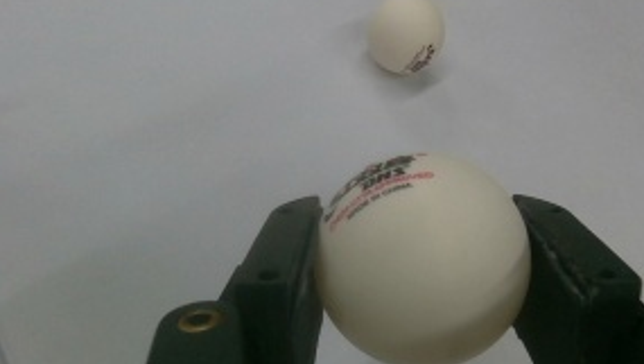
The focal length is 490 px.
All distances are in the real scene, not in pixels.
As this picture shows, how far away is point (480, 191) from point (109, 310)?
15.1 cm

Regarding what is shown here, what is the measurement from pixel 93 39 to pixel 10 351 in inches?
5.83

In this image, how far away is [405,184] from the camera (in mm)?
72

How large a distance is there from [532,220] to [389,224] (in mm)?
25

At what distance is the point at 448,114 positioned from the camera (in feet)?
0.831

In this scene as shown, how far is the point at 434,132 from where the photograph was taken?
245 millimetres

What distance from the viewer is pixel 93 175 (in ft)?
0.683

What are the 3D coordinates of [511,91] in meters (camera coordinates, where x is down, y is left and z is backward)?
(-0.051, -0.107, -0.269)

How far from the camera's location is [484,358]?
182mm

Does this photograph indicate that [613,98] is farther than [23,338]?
Yes

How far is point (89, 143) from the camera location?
0.216 metres

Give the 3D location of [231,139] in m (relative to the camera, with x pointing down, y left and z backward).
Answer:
(-0.019, 0.040, -0.227)

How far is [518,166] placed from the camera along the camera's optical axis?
0.240 metres

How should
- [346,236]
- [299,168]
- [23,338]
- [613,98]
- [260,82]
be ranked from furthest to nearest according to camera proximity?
[613,98]
[260,82]
[299,168]
[23,338]
[346,236]

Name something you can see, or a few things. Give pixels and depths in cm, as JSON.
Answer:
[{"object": "held ball", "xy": [405, 30], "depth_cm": 23.6}, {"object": "white ball", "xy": [425, 263], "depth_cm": 6.7}]

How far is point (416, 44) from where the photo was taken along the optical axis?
237 millimetres

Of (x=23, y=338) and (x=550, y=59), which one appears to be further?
(x=550, y=59)

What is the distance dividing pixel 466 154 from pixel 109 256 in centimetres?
16.4
